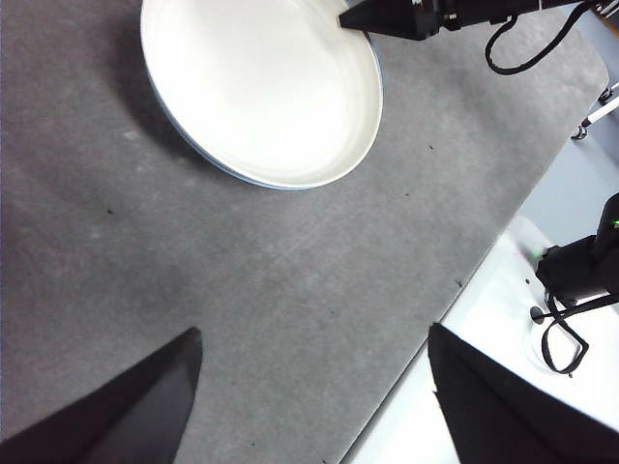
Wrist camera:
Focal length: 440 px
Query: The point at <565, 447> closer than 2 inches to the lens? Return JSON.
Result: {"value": false}
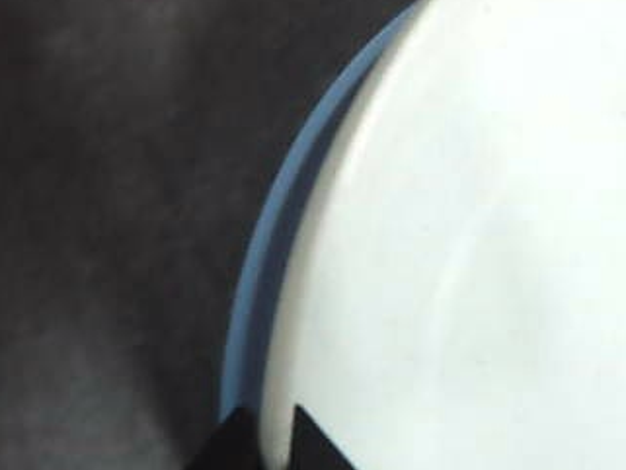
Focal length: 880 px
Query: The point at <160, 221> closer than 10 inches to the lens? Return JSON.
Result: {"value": true}
